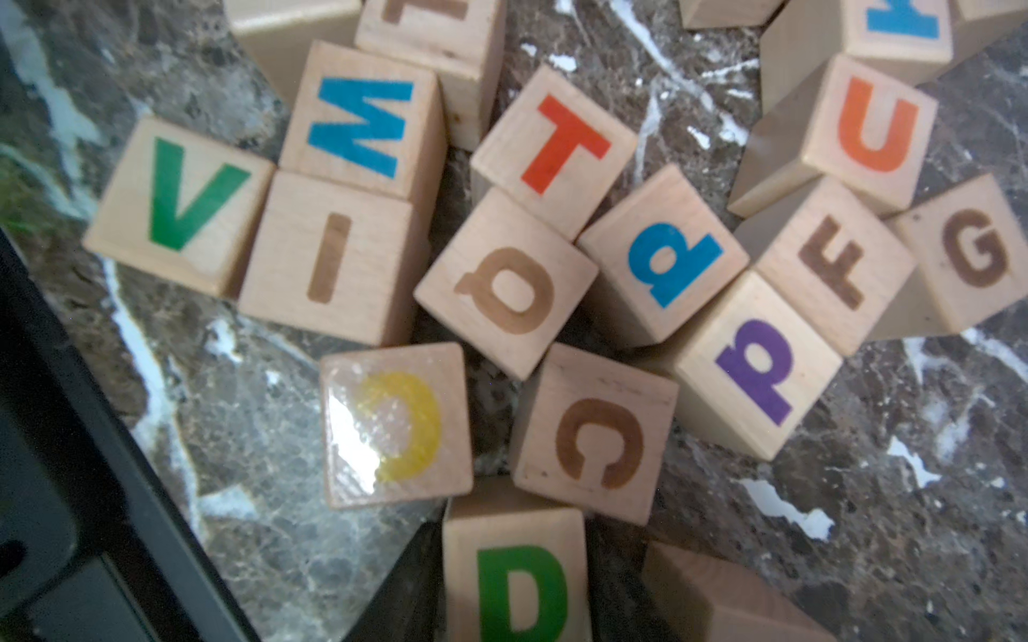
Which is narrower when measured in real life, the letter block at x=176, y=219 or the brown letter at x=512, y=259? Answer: the brown letter
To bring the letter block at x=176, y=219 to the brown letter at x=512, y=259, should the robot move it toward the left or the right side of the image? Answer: right
